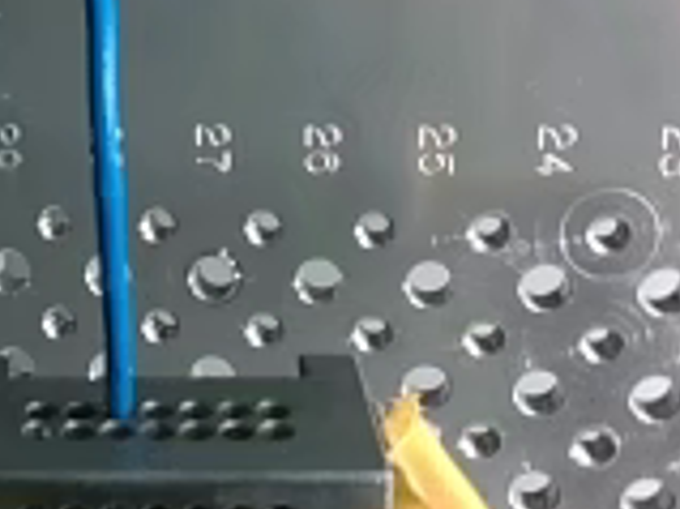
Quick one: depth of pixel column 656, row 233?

Estimated at 9.3 in.

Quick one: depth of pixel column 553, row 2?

Estimated at 8.9 in.

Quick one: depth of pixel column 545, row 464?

Estimated at 9.8 in.

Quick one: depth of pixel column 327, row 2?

Estimated at 9.0 in.

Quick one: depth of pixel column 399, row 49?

Estimated at 9.0 in.

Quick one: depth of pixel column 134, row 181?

Estimated at 9.3 in.

